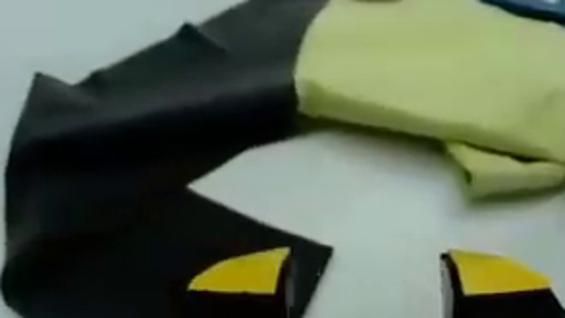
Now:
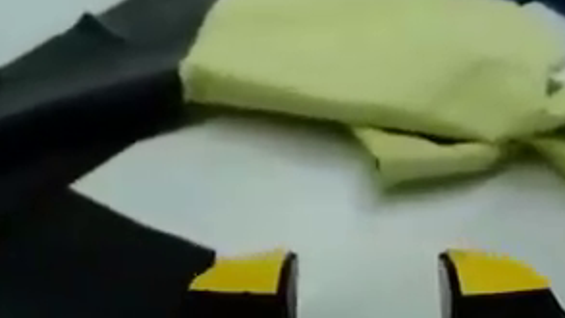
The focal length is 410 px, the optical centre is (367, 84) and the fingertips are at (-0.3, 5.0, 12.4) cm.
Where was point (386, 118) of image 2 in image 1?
[476, 137]
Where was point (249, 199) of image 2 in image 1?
[357, 205]
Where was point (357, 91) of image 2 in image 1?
[449, 111]
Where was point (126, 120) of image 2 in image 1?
[237, 128]
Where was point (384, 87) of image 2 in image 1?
[470, 109]
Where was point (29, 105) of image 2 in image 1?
[142, 109]
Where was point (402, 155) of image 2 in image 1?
[490, 171]
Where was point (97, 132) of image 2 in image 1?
[209, 138]
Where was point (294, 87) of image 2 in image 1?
[394, 105]
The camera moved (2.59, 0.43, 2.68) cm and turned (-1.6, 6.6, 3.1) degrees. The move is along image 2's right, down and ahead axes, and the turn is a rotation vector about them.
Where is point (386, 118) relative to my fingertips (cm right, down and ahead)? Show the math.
In image 1: (476, 137)
Lens distortion: small
With the camera's turn undone = (476, 137) rotated by (1.6, -6.6, -3.1) degrees = (429, 120)
Disparity in x = 429 - 386 = 43 px
Pixels from centre = 429 - 367 = 62 px
Depth = (focal length * move right - pixels from centre * move ahead) / disparity = (410 * 2.59 - 62 * 2.68) / 43 = (1061.9 - 166.16) / 43 = 895.74 / 43 = 20.8 cm
Right of the camera = (x - centre x) * depth / focal length = (386 - 367) * 20.8 / 410 = 1.0 cm
Down from the camera = (y - centre y) * depth / focal length = (118 - 84) * 20.8 / 410 = 1.7 cm
Offset = (right, down, depth) - fingertips = (1.0, 1.7, 20.8) - (-0.3, 5.0, 12.4) = (1.3, -3.3, 8.4) cm
Would the fingertips close on that exact spot? no
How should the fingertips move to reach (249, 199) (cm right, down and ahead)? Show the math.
In image 1: (357, 205)
Lens distortion: too large to triangulate
Estimated depth ≈ 16.6 cm
Right of the camera ≈ -5.0 cm
Down from the camera ≈ 4.9 cm
Offset = (right, down, depth) - fingertips = (-5.0, 4.9, 16.6) - (-0.3, 5.0, 12.4) = (-4.7, -0.1, 4.2) cm
Would the fingertips close on that exact spot? no
